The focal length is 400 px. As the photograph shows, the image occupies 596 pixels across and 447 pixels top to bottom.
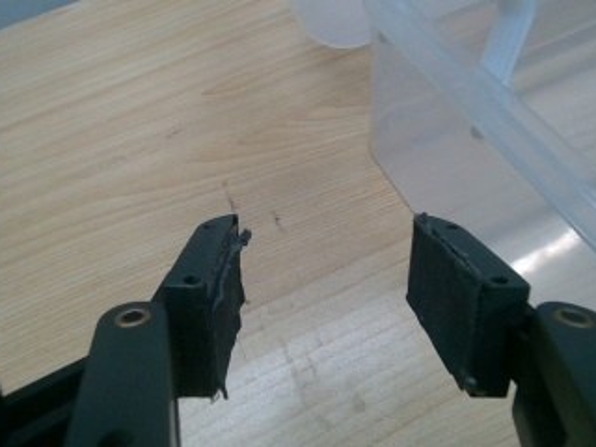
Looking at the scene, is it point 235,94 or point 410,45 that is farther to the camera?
point 235,94

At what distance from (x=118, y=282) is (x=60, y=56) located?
0.720 ft

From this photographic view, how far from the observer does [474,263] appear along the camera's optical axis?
3.10 inches

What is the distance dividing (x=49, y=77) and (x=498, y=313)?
354 millimetres

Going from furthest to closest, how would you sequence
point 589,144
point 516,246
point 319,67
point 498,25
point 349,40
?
point 319,67 → point 349,40 → point 589,144 → point 516,246 → point 498,25

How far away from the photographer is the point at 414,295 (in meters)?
0.105

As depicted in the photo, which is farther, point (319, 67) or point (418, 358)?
point (319, 67)

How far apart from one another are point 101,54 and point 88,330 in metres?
0.226

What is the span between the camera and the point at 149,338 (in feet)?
0.209

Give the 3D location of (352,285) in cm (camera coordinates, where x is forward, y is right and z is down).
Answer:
(20.0, 2.7, 3.1)

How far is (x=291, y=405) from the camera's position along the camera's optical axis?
176mm

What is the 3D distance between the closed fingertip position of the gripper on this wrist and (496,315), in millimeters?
50

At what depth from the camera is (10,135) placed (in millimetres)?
280

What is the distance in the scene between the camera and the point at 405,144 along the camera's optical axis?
0.630 feet

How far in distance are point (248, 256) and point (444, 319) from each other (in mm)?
139

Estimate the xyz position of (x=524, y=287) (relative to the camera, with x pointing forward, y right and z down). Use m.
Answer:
(0.072, 0.039, 0.011)

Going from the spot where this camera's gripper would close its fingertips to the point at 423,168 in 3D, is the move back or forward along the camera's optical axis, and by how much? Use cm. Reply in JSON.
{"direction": "forward", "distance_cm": 7.3}

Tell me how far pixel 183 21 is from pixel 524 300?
1.100ft

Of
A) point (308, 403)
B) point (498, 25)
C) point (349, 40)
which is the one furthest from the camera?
point (349, 40)

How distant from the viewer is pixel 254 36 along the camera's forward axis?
0.995 ft

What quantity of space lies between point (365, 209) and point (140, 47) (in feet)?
0.749

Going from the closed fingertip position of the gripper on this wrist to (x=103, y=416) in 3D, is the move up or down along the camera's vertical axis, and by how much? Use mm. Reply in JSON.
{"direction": "down", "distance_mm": 18}

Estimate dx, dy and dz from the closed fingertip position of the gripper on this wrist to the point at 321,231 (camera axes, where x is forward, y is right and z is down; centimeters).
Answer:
(10.3, 0.6, -0.2)

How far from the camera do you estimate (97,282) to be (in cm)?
21.5

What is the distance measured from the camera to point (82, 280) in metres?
0.216

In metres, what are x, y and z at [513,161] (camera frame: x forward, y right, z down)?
(0.119, 0.062, -0.018)

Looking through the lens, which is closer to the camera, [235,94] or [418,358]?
[418,358]
